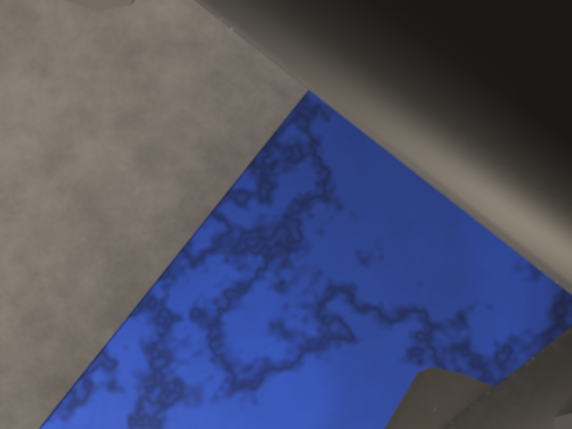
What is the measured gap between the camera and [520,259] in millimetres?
996

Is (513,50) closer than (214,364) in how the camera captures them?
Yes

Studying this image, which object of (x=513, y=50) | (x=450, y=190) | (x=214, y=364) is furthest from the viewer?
(x=214, y=364)

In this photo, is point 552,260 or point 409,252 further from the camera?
point 409,252

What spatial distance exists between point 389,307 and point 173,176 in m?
1.013

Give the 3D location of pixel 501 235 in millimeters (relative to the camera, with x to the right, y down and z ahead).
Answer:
(50, 5, 356)

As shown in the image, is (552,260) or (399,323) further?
(399,323)

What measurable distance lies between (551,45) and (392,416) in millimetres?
477

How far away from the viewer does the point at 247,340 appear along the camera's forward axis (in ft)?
3.206

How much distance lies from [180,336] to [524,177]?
2.190ft

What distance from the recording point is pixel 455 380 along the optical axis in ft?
2.448

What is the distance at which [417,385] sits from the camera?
0.768m

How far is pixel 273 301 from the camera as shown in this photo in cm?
98.6

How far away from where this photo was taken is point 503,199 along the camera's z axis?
33.7cm

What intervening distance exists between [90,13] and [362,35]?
173.3cm

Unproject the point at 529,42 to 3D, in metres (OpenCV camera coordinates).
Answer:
(0.052, -0.037, 0.325)

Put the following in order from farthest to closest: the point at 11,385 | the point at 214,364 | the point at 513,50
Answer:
the point at 11,385 > the point at 214,364 > the point at 513,50

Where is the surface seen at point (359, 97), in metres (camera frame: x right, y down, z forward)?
(0.018, -0.028, 0.367)

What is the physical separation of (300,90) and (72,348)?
45.0 centimetres

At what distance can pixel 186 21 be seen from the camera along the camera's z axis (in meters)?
2.046

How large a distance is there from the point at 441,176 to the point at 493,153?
0.081 feet

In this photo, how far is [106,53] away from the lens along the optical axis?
2.030 meters

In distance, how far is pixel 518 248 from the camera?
352mm
